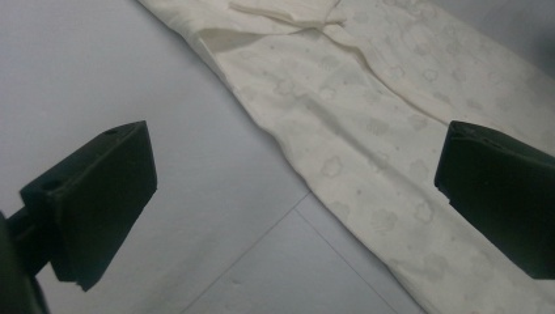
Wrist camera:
deeper object, the surface at (118,267) vs the surface at (402,174) = surface at (402,174)
the surface at (444,300) distance to camera (centimeters) = 16.5
relative depth the surface at (244,148) wrt the surface at (530,246) (centimeters) = 12.9
